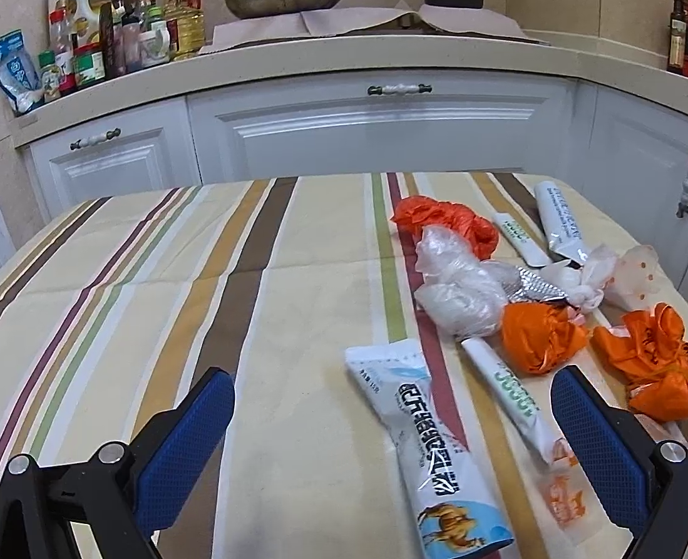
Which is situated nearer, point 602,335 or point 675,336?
point 675,336

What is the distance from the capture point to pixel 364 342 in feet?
0.798

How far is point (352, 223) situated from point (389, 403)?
0.744 feet

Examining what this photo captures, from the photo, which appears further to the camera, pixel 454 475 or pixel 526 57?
pixel 526 57

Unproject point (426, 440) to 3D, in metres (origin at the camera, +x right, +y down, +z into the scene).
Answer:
(0.033, 0.067, 0.149)

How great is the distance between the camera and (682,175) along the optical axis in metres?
0.438

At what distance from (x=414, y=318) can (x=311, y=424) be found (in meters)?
0.103

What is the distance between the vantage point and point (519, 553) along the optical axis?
0.123 m

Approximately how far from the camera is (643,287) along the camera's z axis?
219mm

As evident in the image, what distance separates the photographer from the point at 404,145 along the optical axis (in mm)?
705

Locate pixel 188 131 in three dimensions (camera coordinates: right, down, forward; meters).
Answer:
(-0.292, -0.265, 0.633)

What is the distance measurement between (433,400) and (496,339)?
0.204 ft

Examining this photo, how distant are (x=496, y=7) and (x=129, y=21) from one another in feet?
3.688

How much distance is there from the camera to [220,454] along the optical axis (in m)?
0.183

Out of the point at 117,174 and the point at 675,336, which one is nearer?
the point at 675,336

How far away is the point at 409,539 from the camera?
139 millimetres

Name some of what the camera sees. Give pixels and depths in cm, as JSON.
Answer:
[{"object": "blue-and-white camel pouch", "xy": [437, 461], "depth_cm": 14.0}]

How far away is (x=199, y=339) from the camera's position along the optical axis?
256mm
